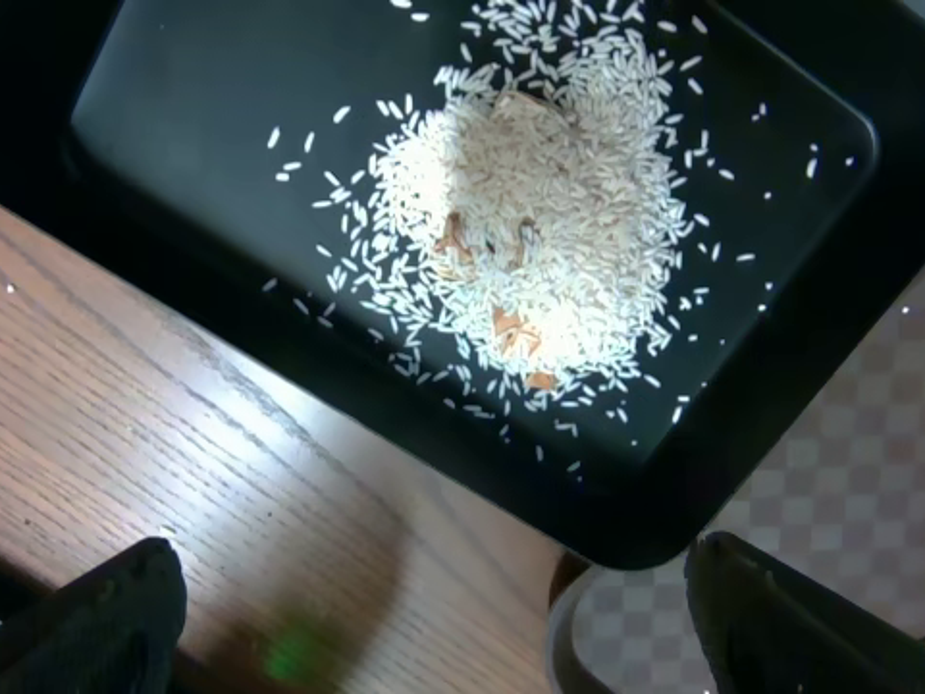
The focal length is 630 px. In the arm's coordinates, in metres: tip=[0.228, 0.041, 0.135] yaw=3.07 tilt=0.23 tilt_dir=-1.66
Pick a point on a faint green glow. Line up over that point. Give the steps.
Faint green glow: pixel (282, 646)
Going straight down, the gripper lands at: (426, 353)
Gap right in the image ~ -0.062 m
Gap up in the image ~ -0.134 m
Image right, in the arm's axes = (cos(yaw), sin(yaw)) = (cos(3.07), sin(3.07)) = (-0.997, 0.072)
Image up, in the arm's axes = (-sin(yaw), cos(yaw)) = (-0.072, -0.997)
Move = gap right * image right + gap up * image up = -0.062 * (-0.997, 0.072) + (-0.134) * (-0.072, -0.997) = (0.071, 0.129) m
New position = tip + move = (0.228, 0.041) + (0.071, 0.129) = (0.299, 0.170) m
Length of the move = sqrt(0.071**2 + 0.129**2) = 0.147 m
Lined up before the move (within 0.02 m)? 0.147 >= 0.02, so no
